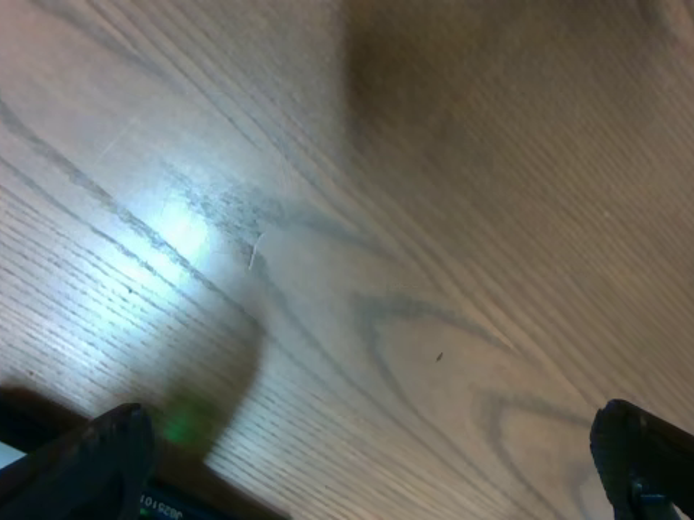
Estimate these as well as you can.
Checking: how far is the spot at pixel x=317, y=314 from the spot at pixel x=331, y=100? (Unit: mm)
My estimate is 120 mm.
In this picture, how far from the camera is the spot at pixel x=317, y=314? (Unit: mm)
The depth is 278 mm.
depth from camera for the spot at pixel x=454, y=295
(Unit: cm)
The depth is 27.9 cm.
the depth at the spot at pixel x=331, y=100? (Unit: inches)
It's about 9.4 in away.
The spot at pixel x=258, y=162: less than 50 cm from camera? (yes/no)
yes
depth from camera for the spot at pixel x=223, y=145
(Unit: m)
It's roughly 0.244 m from the lens.
